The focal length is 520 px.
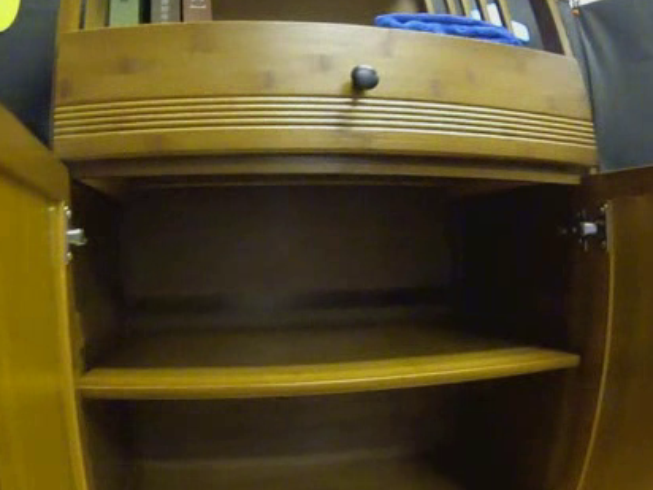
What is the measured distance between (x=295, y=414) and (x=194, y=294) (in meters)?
0.297

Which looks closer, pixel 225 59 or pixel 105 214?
pixel 225 59

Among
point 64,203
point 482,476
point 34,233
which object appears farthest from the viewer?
point 482,476

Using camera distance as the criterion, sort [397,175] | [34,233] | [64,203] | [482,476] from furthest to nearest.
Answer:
[482,476] → [397,175] → [64,203] → [34,233]

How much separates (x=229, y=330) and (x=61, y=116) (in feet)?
1.474

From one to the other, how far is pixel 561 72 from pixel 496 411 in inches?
21.29

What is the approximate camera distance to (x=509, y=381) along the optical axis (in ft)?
2.265

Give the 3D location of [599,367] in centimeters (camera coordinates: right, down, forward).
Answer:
(31.0, 14.1, 49.0)

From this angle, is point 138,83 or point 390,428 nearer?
point 138,83

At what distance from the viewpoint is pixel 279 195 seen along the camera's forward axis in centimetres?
81.3

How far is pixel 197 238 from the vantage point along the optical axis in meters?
0.778

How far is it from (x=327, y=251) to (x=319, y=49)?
427 millimetres

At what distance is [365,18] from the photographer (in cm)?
87.6

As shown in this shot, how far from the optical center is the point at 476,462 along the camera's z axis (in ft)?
2.476

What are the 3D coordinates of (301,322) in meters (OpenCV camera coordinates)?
(-0.038, 0.141, 0.805)

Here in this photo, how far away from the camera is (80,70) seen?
0.407 metres

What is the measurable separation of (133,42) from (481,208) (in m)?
0.575

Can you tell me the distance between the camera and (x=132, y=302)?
74.2 centimetres

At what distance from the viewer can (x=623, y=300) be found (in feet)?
1.532

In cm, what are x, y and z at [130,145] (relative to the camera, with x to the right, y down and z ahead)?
(-16.7, -10.2, 41.1)

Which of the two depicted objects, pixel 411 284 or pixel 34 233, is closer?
pixel 34 233

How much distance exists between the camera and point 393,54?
0.480 metres

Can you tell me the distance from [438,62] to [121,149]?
32.9cm
